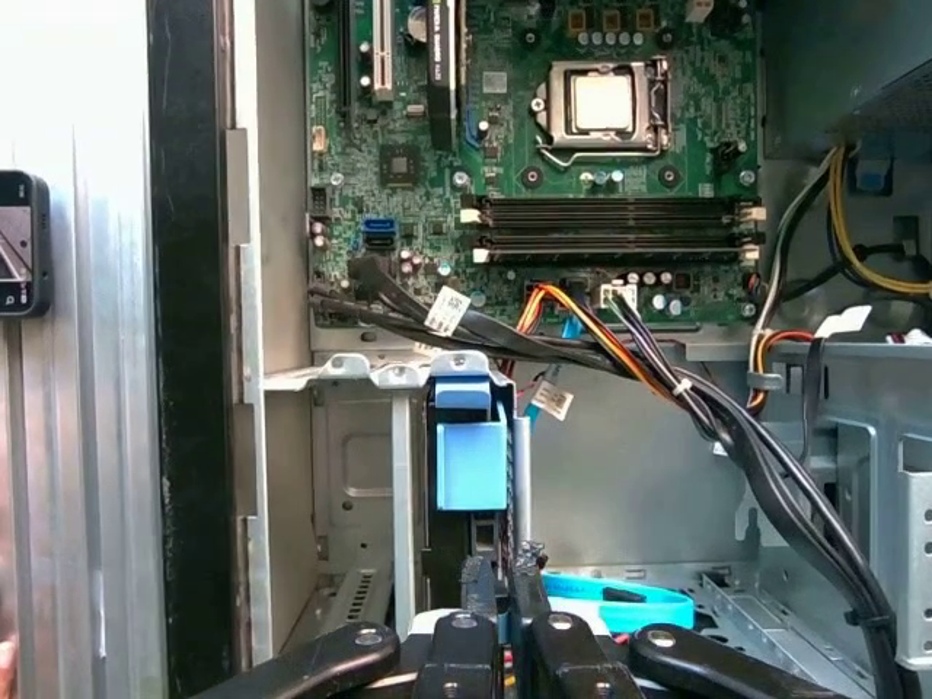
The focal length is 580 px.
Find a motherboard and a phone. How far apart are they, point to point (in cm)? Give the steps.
Motherboard: pixel (503, 146), depth ≈ 31.0 cm
Phone: pixel (24, 192), depth ≈ 30.7 cm
Gap in the image plane ≈ 26.0 cm
Depth gap = 31.0 − 30.7 = 0.3 cm
Distance = √(gap in the image plane² + depth gap²) = √(26.0² + 0.3²) = 26.0 cm
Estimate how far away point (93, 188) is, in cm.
32.0
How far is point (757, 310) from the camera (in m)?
0.315
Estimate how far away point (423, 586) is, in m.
0.180
